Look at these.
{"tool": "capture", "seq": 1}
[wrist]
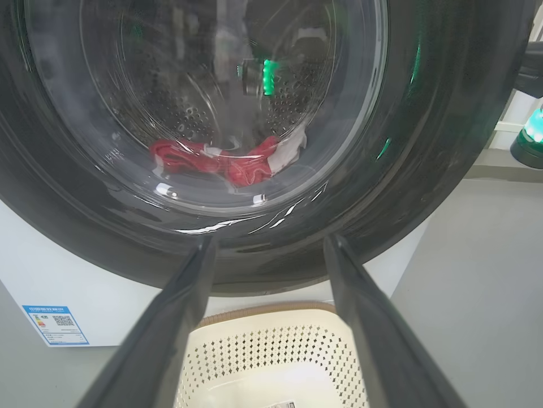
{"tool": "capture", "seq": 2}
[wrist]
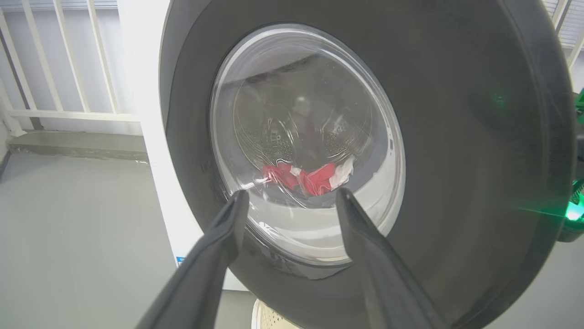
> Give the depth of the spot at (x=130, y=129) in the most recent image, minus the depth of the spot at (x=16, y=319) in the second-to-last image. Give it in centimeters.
64.8 cm
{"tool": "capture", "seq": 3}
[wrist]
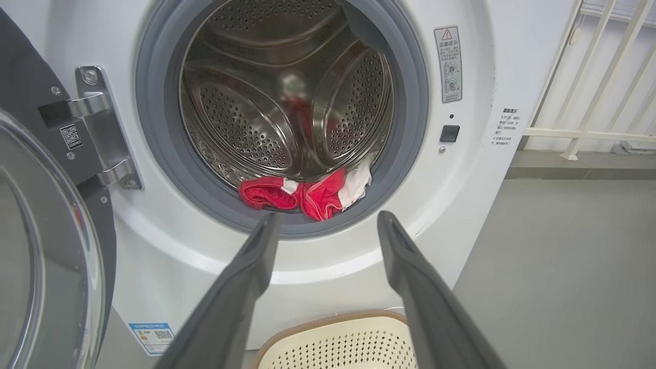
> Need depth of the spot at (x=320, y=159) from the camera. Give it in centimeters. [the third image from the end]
30.2 cm
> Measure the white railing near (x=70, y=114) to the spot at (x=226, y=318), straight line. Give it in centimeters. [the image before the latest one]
124.6 cm
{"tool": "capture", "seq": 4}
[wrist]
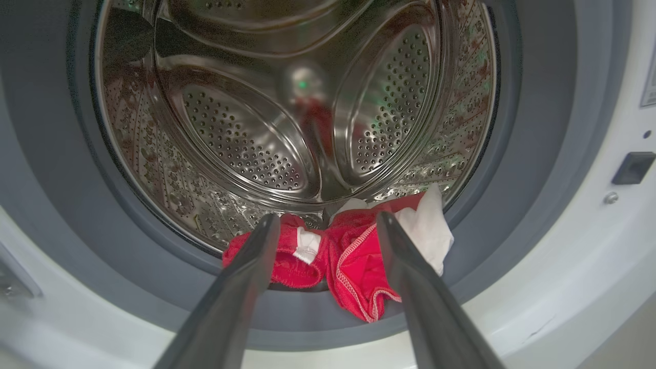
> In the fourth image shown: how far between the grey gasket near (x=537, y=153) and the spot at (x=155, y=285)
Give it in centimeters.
27.3 cm
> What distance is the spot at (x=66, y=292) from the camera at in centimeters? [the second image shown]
54.5 cm
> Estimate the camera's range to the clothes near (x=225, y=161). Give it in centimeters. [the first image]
34.7 cm
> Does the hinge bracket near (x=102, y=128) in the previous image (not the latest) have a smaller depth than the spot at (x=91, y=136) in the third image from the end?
Yes
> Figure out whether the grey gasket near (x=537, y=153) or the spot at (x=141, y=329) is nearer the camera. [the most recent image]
The grey gasket near (x=537, y=153)
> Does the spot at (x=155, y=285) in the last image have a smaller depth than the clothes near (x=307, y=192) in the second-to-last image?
Yes
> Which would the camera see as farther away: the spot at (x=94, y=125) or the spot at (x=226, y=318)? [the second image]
The spot at (x=94, y=125)
